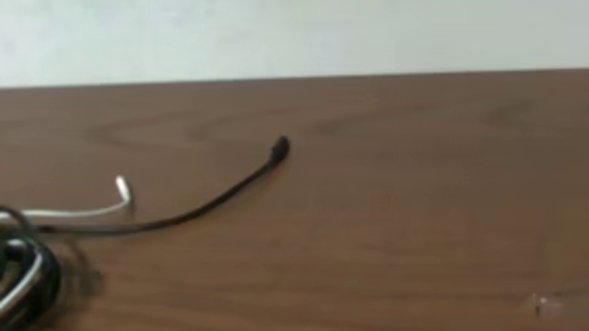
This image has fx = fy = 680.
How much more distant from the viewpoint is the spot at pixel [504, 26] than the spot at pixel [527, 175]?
Roughly 4.3 in farther from the camera.
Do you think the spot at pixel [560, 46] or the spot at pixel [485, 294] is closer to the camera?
The spot at pixel [485, 294] is the nearer one.
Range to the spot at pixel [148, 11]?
24.2 in or so.
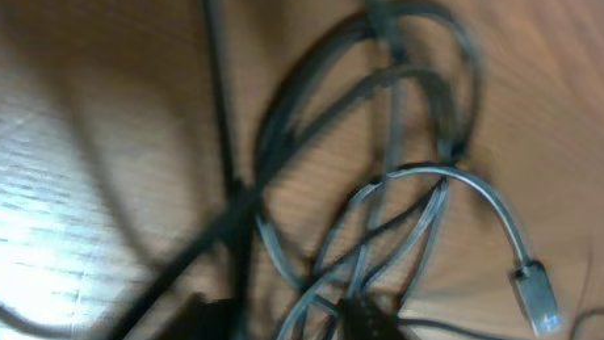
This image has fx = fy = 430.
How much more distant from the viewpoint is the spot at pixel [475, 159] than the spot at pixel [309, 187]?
Roughly 2.0 in farther from the camera.
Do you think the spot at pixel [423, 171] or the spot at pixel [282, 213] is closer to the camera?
The spot at pixel [282, 213] is the nearer one.
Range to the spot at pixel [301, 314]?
7.7 in or so.
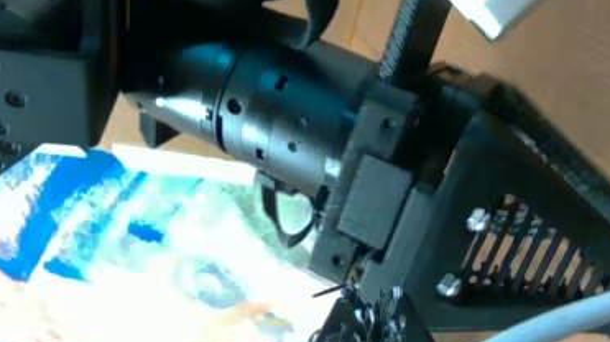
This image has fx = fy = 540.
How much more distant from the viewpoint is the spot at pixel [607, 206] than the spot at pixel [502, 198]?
Roughly 2.2 in farther from the camera.
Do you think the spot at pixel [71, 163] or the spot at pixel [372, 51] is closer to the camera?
The spot at pixel [372, 51] is the nearer one.
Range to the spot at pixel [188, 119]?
7.8 in or so.
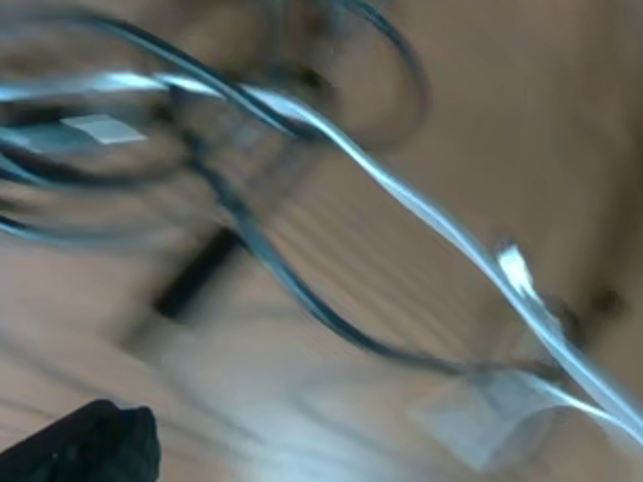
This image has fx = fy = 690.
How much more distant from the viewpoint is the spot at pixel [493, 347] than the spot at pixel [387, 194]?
Roughly 5.7 in farther from the camera.
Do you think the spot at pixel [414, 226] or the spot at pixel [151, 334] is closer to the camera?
The spot at pixel [151, 334] is the nearer one.
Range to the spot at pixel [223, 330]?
12.7 in or so.
